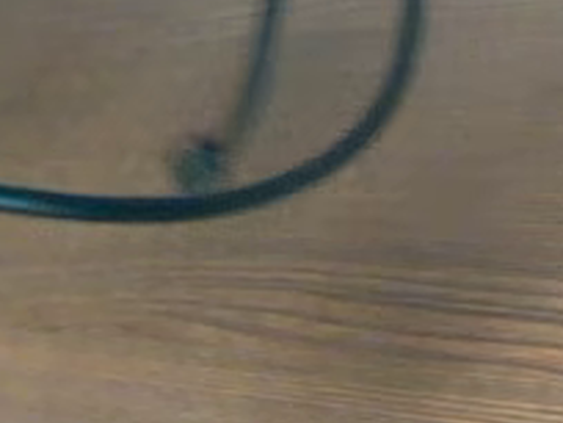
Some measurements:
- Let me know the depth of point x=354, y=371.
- about 37.5 cm
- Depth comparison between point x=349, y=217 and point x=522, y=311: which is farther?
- point x=349, y=217
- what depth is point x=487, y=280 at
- about 36.1 cm
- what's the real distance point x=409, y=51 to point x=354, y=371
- about 15.8 cm
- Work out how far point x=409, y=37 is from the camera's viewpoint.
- about 43.4 cm
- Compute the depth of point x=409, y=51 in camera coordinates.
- about 43.1 cm
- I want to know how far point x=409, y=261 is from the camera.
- about 38.3 cm
